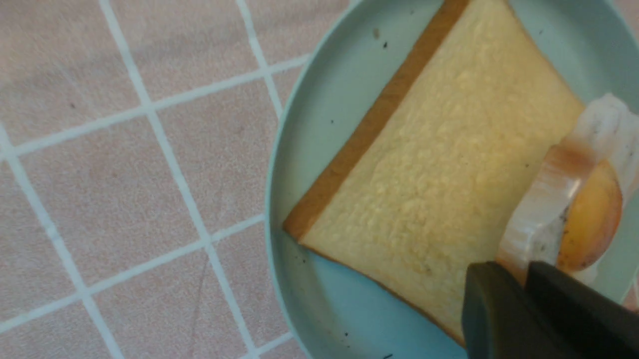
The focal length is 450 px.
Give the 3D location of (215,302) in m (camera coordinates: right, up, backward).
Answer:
(-0.043, -0.044, -0.172)

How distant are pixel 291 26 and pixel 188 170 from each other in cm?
6.7

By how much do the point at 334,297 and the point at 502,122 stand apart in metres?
0.095

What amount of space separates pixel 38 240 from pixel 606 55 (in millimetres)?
241

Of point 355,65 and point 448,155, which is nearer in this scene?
point 448,155

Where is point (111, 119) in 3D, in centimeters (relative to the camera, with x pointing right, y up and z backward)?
(-7.3, 2.3, -15.2)

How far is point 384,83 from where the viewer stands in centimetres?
18.8

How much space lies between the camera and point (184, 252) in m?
0.165

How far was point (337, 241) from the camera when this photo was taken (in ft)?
0.525

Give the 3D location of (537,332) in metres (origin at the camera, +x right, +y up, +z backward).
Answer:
(0.039, -0.027, -0.086)

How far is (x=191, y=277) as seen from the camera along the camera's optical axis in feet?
0.549

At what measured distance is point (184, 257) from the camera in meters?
0.166

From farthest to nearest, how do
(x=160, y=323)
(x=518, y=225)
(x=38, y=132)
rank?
(x=160, y=323) → (x=38, y=132) → (x=518, y=225)

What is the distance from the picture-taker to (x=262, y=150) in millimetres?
173

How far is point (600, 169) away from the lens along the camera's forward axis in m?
0.132

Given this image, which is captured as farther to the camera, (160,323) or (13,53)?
(160,323)

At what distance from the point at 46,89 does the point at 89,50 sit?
1.8 cm

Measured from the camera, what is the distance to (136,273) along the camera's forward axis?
0.159 meters

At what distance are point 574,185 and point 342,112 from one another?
9.0cm

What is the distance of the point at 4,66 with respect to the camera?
138 mm

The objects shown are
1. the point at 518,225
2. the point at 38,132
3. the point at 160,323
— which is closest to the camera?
the point at 518,225

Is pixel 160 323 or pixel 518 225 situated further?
pixel 160 323

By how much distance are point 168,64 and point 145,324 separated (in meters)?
0.092
